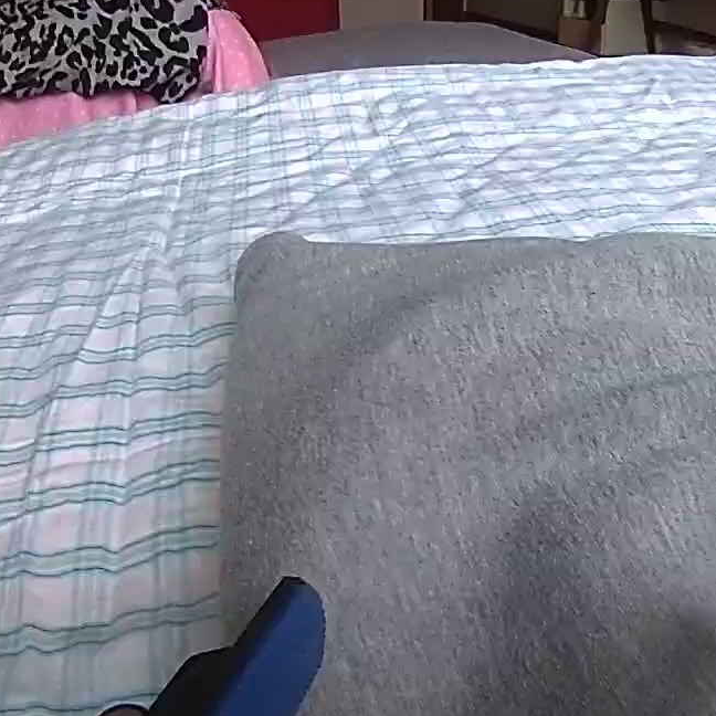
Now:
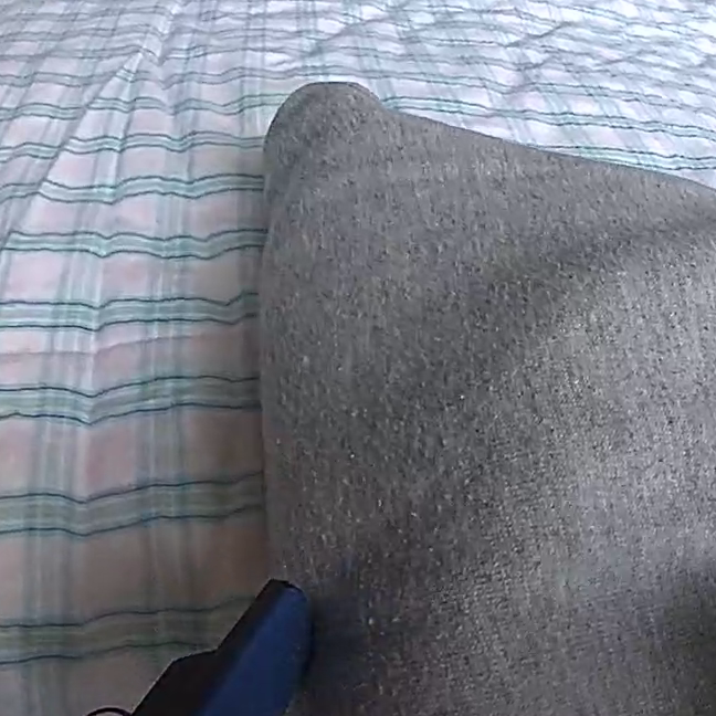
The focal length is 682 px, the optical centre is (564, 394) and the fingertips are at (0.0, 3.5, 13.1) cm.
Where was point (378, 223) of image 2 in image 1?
[289, 322]
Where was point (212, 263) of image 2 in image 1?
[210, 388]
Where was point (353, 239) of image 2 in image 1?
[263, 336]
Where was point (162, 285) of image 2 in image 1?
[173, 407]
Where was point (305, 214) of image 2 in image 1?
[239, 330]
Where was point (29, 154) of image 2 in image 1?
[67, 333]
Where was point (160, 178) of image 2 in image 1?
[169, 335]
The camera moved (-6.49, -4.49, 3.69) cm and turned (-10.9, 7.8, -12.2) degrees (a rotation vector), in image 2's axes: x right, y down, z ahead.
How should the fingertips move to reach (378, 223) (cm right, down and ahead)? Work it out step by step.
Same point in image 1: (289, 322)
Lens distortion: too large to triangulate
Depth by eye: about 15.2 cm
Right of the camera: about -4.4 cm
Down from the camera: about -4.0 cm
From the fingertips = (right, down, depth) - fingertips = (-4.4, -4.0, 15.2) - (0.0, 3.5, 13.1) = (-4.4, -7.5, 2.1) cm
Would the fingertips close on that exact spot? no
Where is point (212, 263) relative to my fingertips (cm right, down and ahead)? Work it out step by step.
Same point in image 1: (210, 388)
Lens distortion: too large to triangulate
Depth by eye: about 20.4 cm
Right of the camera: about -11.8 cm
Down from the camera: about -4.4 cm
From the fingertips = (right, down, depth) - fingertips = (-11.8, -4.4, 20.4) - (0.0, 3.5, 13.1) = (-11.8, -7.9, 7.3) cm
Would the fingertips close on that exact spot? no
